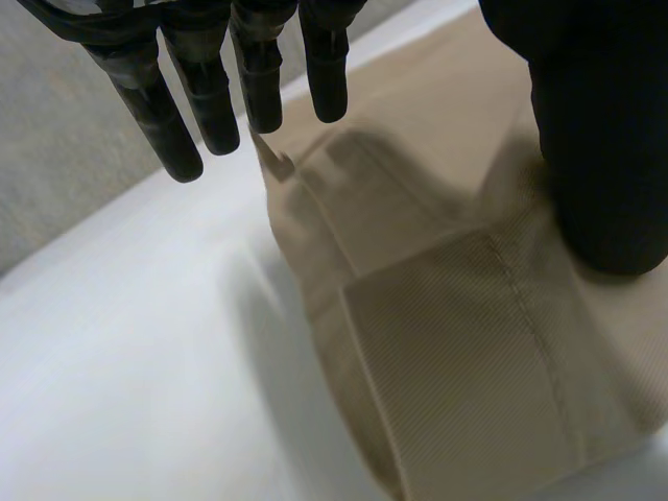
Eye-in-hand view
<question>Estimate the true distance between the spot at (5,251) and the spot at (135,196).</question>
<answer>21.6 centimetres.</answer>
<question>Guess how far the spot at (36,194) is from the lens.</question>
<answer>56.1 centimetres.</answer>
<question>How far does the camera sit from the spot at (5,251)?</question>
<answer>57.2 centimetres.</answer>
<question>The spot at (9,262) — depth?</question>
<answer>57.8 centimetres.</answer>
